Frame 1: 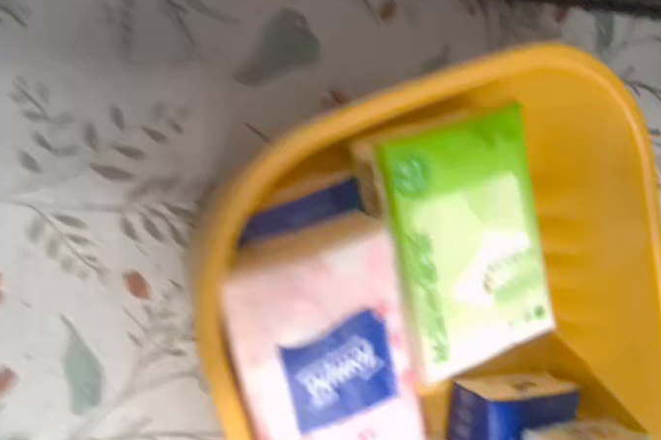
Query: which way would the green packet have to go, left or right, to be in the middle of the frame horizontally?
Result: left
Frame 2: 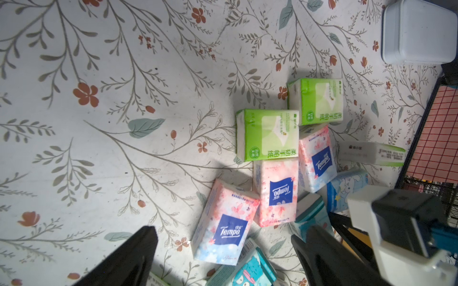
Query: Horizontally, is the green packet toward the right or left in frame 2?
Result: right
